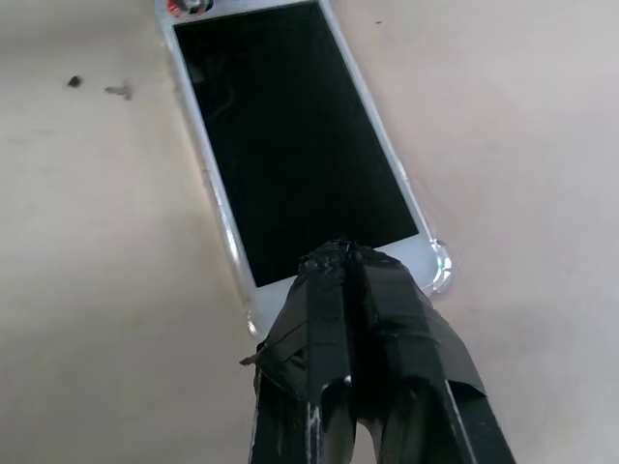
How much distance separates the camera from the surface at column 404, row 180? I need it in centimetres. 11.5 centimetres
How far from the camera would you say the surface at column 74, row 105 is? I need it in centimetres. 10.9 centimetres
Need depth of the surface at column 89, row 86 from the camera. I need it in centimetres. 11.1 centimetres
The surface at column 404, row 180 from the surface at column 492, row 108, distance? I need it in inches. 1.7 inches
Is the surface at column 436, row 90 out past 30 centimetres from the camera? No
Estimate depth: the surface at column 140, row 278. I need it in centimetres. 10.0 centimetres
